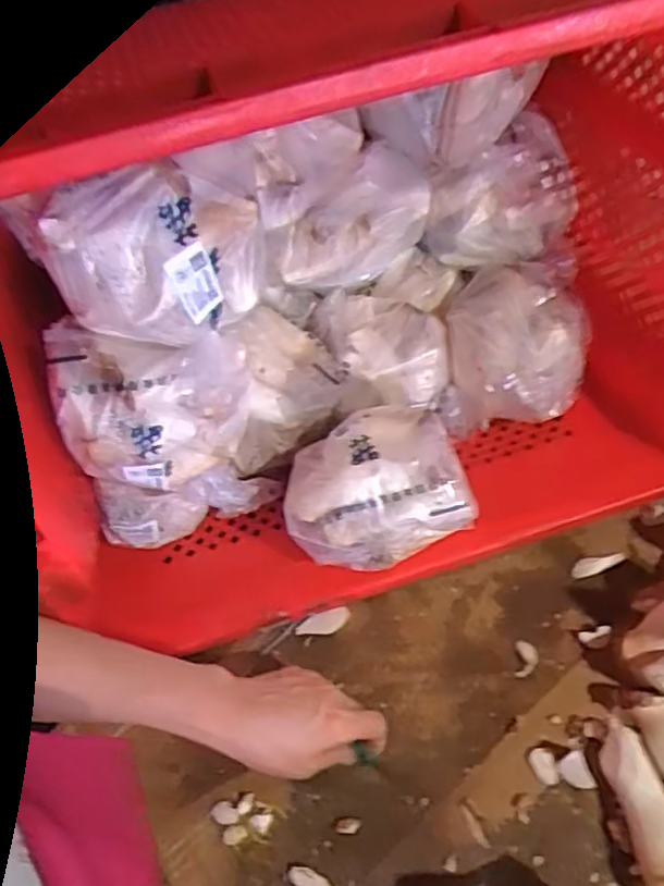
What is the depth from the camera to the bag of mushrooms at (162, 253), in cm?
47.1
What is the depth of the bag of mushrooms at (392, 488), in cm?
59.9
